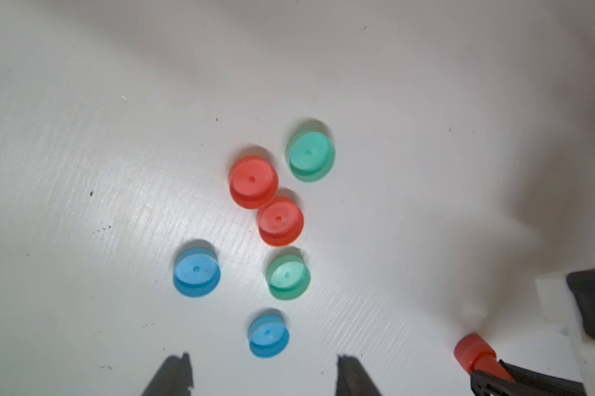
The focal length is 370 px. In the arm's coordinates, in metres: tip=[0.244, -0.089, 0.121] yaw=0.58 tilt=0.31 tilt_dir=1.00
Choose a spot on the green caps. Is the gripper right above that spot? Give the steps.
Green caps: at (310, 155)
Where the gripper would land: (202, 198)
Gap right in the picture ≈ 0.058 m
Gap up in the picture ≈ 0.018 m
Picture right, in the arm's axes = (cos(yaw), sin(yaw)) = (cos(0.58), sin(0.58)) = (0.836, 0.548)
Picture up, in the arm's axes = (-sin(yaw), cos(yaw)) = (-0.548, 0.836)
Move = gap right · picture right + gap up · picture up = 0.058 · (0.836, 0.548) + 0.018 · (-0.548, 0.836) = (0.039, 0.047) m
New position = tip + move = (0.244, -0.089) + (0.039, 0.047) = (0.283, -0.042) m
Length of the move = √(0.039² + 0.047²) = 0.061 m
Lined up (within 0.02 m)? 0.061 ≥ 0.02, so no
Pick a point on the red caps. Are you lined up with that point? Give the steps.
Red caps: at (253, 179)
Where the gripper would land: (202, 198)
Gap right in the picture ≈ 0.027 m
Gap up in the picture ≈ 0.009 m
Picture right, in the arm's axes = (cos(yaw), sin(yaw)) = (cos(0.58), sin(0.58)) = (0.836, 0.548)
Picture up, in the arm's axes = (-sin(yaw), cos(yaw)) = (-0.548, 0.836)
Move = gap right · picture right + gap up · picture up = 0.027 · (0.836, 0.548) + 0.009 · (-0.548, 0.836) = (0.018, 0.022) m
New position = tip + move = (0.244, -0.089) + (0.018, 0.022) = (0.262, -0.067) m
Length of the move = √(0.018² + 0.022²) = 0.028 m
Lined up (within 0.02 m)? 0.028 ≥ 0.02, so no
